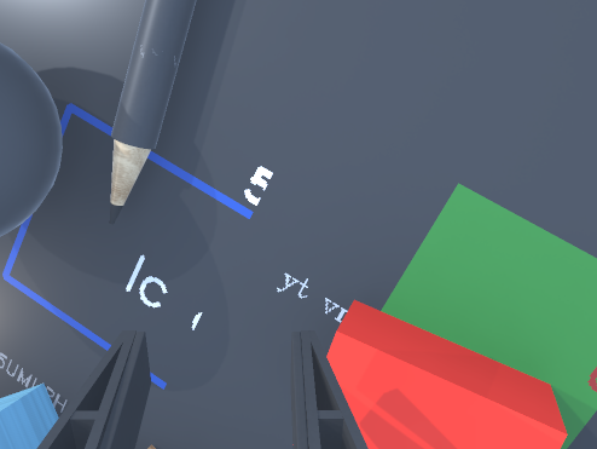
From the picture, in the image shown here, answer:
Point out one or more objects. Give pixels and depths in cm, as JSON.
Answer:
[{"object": "marker", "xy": [158, 46], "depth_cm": 14.1}, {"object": "block", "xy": [442, 410], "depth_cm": 12.6}]

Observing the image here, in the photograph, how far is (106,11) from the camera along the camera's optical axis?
6.11 inches

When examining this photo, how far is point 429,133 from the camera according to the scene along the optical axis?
0.456 ft

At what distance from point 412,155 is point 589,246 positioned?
0.146ft

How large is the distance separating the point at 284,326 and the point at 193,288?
0.092 feet

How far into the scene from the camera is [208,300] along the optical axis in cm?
16.3

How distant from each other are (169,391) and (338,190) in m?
0.079

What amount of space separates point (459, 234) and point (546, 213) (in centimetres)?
2.0

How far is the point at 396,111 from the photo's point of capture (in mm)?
140

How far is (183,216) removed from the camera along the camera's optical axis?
0.160m

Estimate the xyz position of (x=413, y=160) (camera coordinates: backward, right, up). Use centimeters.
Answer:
(-14.1, 2.8, 1.6)

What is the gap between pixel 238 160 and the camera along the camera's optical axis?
0.153 m

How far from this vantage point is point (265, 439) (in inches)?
6.53

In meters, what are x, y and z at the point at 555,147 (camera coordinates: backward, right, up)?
(-0.132, 0.058, 0.018)

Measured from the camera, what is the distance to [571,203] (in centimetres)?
13.4
